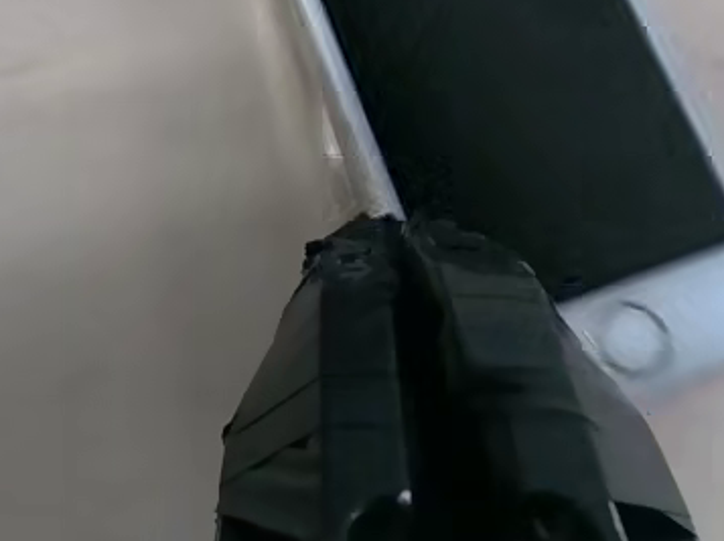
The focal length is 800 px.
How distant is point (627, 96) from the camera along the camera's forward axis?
0.128 m

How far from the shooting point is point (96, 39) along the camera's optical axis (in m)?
0.115

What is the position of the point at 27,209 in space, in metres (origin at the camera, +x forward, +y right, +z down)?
(0.109, -0.047, -0.008)

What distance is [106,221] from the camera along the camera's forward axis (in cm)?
11.1

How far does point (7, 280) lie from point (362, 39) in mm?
62

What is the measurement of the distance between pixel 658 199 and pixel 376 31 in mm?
50

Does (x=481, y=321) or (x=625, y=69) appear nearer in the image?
(x=481, y=321)

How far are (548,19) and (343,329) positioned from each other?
7.9 cm

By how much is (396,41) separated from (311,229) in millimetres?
32

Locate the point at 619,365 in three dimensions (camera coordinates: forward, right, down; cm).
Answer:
(11.9, 3.7, 1.3)

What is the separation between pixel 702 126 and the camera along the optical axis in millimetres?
130

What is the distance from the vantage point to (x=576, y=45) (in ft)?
0.418

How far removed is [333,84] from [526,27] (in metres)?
0.033

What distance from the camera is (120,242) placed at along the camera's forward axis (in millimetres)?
111

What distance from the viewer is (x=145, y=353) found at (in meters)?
0.109

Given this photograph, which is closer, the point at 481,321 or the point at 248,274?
the point at 481,321

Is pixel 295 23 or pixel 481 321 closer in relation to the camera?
pixel 481 321

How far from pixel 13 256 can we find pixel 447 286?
0.212ft

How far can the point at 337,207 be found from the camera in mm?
119

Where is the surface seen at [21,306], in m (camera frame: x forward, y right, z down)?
(0.107, -0.046, 0.005)

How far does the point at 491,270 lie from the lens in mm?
79
